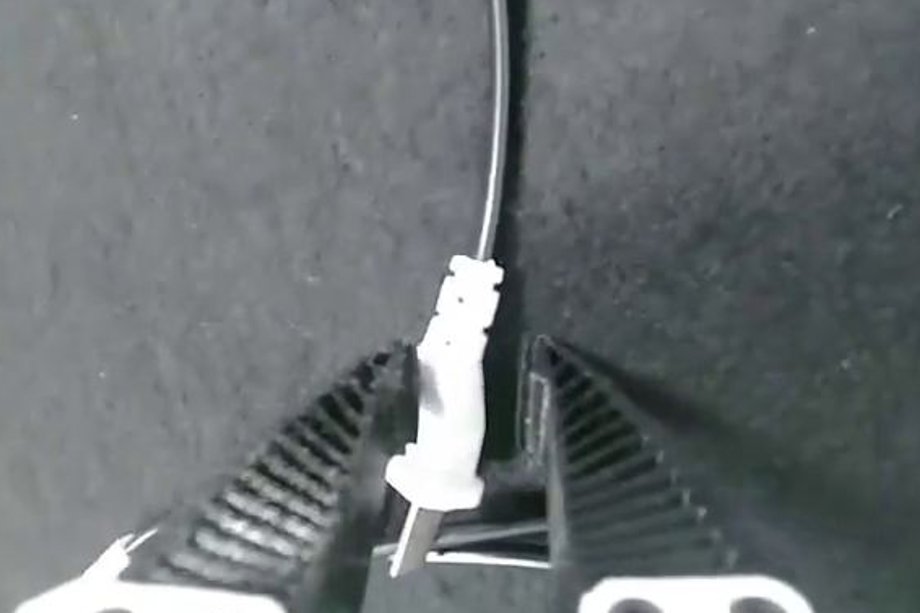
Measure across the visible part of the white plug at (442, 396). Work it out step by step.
Actual size ≈ 5.3 cm
Edges: (428, 550), (455, 255)
Size in the image = sqrt((455 - 428)^2 + (550 - 255)^2) = 296 px
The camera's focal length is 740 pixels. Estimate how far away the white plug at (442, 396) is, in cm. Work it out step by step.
Distance from the camera = focal length * actual size / size in the image = 740 * 5.3 / 296 = 13.2 cm
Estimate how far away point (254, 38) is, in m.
0.133
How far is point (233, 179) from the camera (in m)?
0.140
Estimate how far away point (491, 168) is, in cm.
11.8
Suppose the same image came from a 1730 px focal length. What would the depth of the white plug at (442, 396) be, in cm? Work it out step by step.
Distance from the camera = focal length * actual size / size in the image = 1730 * 5.3 / 296 = 31.0 cm
